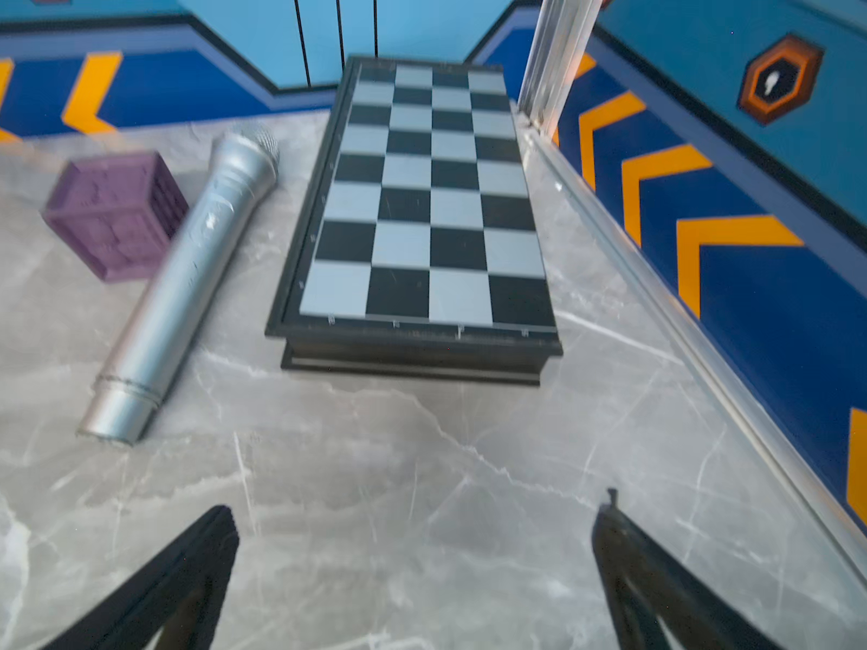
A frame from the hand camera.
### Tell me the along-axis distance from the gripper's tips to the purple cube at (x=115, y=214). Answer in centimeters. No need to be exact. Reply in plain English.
In the gripper's forward direction, the gap from the tips to the purple cube at (x=115, y=214) measures 16cm.

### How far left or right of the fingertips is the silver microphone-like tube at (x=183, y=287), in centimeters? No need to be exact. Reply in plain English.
Seen from the wrist camera, the silver microphone-like tube at (x=183, y=287) is offset from the fingertips by 14cm left.

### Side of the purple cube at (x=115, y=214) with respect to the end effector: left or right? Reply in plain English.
Aligning the TCP with the purple cube at (x=115, y=214) requires a shift to the left.

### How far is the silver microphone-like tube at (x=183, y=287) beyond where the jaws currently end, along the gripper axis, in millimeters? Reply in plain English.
The fingertips would draw even with the silver microphone-like tube at (x=183, y=287) after a forward move of 136mm.

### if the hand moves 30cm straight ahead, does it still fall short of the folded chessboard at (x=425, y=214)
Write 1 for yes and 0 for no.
0

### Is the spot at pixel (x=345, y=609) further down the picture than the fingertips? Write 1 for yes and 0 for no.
1.

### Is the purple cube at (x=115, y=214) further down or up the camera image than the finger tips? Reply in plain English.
The purple cube at (x=115, y=214) is further up in the camera image.

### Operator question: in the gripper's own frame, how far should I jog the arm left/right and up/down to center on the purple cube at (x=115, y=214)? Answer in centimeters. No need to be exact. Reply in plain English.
The in-plane displacement from the gripper axis to the purple cube at (x=115, y=214) amounts to 18cm left and 4cm up.

